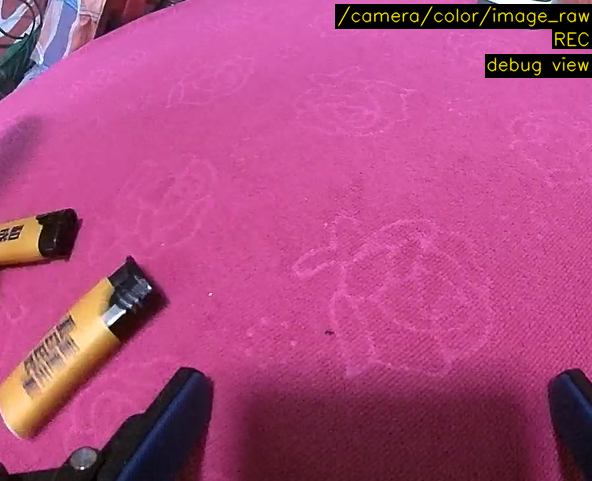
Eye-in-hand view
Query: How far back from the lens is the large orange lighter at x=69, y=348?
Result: 11.9 centimetres
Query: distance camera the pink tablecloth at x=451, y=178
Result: 15.5 centimetres
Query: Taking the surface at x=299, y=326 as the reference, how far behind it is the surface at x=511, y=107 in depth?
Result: 5.5 centimetres
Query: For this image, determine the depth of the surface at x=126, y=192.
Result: 18.2 centimetres
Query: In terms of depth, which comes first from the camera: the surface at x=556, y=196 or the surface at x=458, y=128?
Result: The surface at x=556, y=196
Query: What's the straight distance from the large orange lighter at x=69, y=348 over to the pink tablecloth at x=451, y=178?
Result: 15.8 centimetres
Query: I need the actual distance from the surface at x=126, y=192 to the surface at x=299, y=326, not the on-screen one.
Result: 11.2 centimetres
